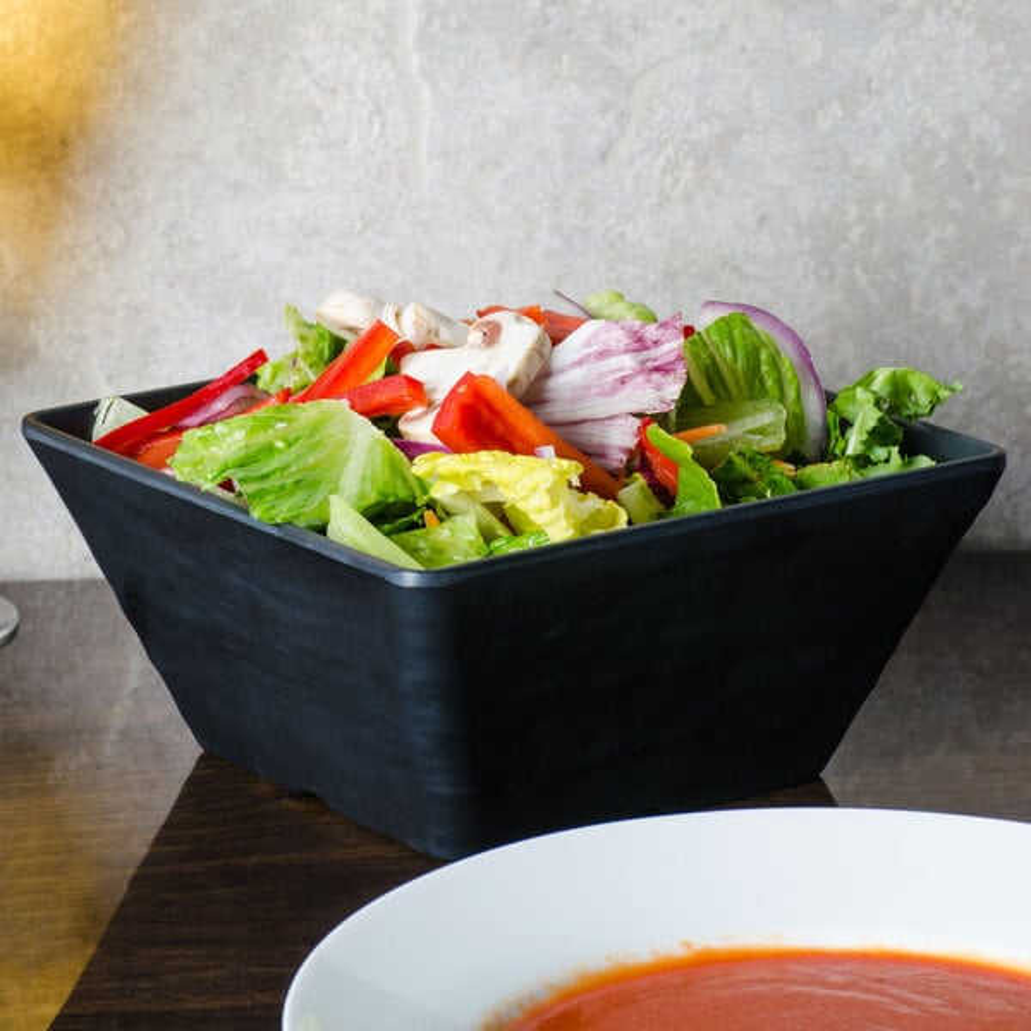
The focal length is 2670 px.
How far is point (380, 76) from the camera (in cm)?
99.1
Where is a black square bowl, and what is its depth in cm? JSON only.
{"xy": [524, 640], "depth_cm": 68.0}
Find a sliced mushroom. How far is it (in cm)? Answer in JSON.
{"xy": [480, 356], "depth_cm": 74.7}
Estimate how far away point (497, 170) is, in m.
0.998
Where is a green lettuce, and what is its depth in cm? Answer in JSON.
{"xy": [301, 463], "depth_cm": 71.1}
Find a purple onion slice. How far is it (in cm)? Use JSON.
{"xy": [794, 358], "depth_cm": 81.0}
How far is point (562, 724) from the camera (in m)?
0.701
